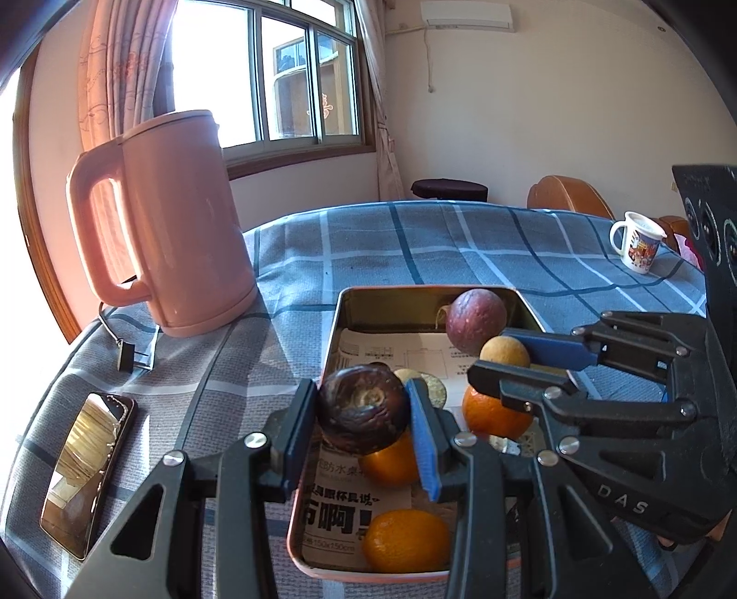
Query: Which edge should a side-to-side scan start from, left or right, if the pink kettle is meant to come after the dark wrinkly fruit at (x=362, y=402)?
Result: right
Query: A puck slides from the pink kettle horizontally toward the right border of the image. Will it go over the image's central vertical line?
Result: yes
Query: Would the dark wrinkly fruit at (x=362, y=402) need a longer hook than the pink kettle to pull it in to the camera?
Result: no
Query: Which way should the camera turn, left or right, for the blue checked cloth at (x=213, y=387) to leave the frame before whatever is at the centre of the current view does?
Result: right
